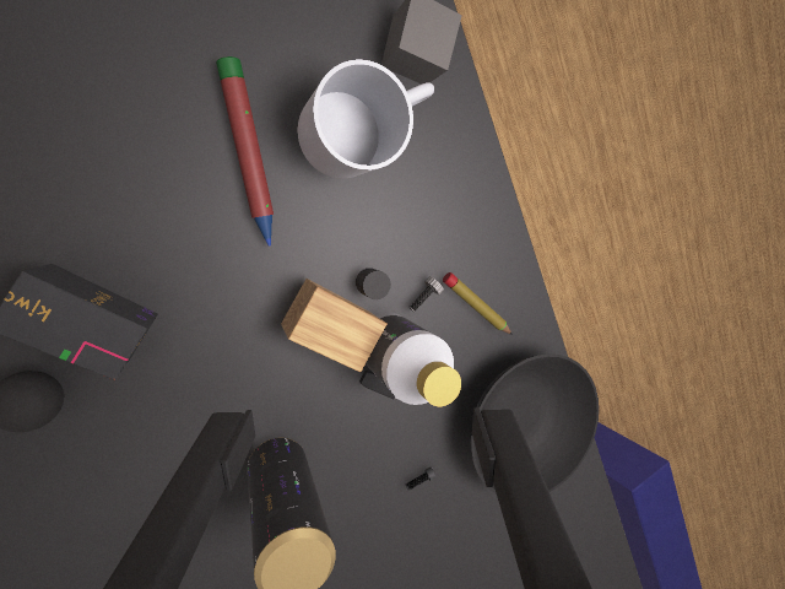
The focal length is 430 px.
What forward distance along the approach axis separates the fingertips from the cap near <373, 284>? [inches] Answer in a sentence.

The forward distance from the fingertips along the approach axis to the cap near <373, 284> is 9 in.

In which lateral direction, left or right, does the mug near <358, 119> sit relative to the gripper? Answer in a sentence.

Relative to the end effector, the mug near <358, 119> falls on the left.

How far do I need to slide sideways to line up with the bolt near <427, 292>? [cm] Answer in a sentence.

To line the gripper up with the bolt near <427, 292>, it needs to move 5 cm to the right.

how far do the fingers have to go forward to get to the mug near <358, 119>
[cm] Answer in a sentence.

The fingertips would come level with the mug near <358, 119> after a forward move of 28 cm.

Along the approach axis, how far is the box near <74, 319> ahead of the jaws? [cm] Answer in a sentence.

Only counting the approach direction, the box near <74, 319> is forward of the fingertip plane by 14 cm.

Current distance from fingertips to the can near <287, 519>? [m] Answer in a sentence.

Distance from the claw tips to the can near <287, 519> is estimated at 0.18 m.

